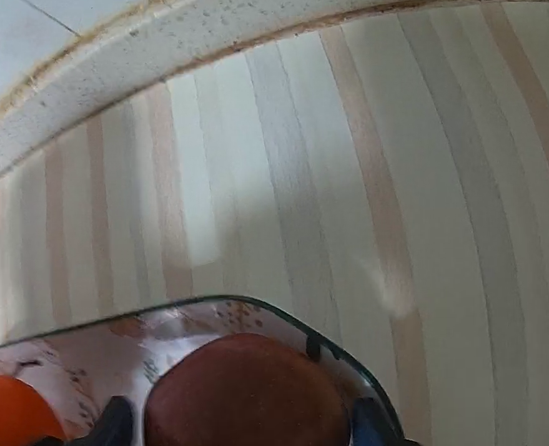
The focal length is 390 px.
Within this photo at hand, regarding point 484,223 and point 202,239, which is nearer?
point 484,223

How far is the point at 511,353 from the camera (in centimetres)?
12.5

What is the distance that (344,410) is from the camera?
100 millimetres

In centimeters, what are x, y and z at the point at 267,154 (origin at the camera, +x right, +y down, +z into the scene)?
(-0.3, -3.0, 17.0)

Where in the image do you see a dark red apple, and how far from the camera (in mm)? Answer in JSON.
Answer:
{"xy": [243, 429], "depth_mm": 86}

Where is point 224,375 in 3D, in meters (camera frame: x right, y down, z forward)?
(-0.013, 0.041, 0.098)

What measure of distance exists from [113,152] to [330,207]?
0.121m

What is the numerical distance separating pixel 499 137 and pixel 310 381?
12.6cm

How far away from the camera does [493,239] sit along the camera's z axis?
13.6 centimetres

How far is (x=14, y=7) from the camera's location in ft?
0.417

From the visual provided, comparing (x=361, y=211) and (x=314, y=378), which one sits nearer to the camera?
(x=314, y=378)

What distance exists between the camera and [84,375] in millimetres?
164

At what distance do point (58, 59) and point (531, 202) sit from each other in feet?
0.756

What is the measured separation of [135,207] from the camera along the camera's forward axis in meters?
0.187

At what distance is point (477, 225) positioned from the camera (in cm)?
13.9

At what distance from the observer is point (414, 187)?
0.149 meters

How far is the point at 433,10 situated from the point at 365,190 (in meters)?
0.104

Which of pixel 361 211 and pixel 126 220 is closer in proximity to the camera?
pixel 361 211
